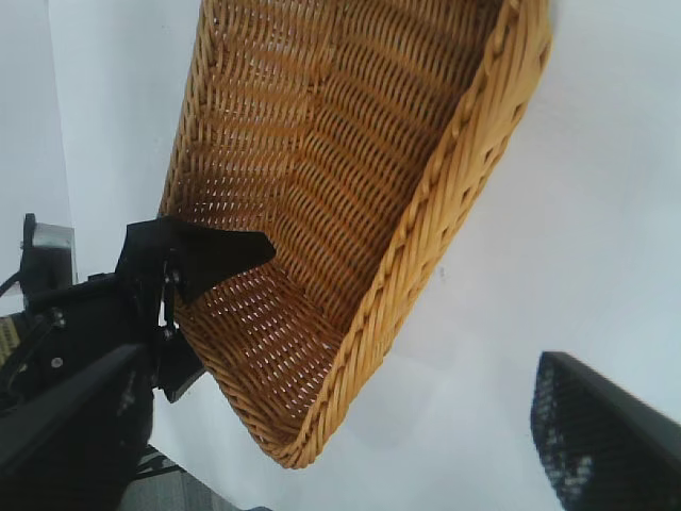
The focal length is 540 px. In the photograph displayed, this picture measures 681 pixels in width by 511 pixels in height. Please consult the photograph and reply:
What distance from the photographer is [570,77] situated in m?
0.254

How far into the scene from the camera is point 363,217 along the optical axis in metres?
0.339

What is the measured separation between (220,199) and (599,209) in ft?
0.739

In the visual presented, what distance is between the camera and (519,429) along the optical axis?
28.4 centimetres

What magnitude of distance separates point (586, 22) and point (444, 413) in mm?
215

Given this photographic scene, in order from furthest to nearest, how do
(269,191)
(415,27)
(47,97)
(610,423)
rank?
(47,97) > (269,191) > (415,27) > (610,423)

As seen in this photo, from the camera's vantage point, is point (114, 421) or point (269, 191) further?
point (269, 191)

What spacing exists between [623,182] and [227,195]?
0.232m

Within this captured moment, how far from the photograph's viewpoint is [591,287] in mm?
254

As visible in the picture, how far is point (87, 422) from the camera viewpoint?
0.307ft

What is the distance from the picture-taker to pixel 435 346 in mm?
316

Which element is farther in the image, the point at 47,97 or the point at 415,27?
the point at 47,97

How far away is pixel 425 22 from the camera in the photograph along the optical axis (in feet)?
0.978

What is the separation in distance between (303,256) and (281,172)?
59 millimetres

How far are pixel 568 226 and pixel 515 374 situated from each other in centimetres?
8.1

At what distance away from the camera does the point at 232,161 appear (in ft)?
1.147

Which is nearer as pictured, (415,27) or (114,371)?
(114,371)

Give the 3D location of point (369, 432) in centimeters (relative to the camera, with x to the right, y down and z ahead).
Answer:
(1.7, 12.3, 35.7)

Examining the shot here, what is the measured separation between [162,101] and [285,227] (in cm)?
20.7

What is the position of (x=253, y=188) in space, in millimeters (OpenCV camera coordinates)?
(-61, -37, 369)

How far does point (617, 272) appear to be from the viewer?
246mm

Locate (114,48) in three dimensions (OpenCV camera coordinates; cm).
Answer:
(-23.3, -19.8, 55.9)

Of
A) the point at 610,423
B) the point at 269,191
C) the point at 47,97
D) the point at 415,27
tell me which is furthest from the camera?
the point at 47,97
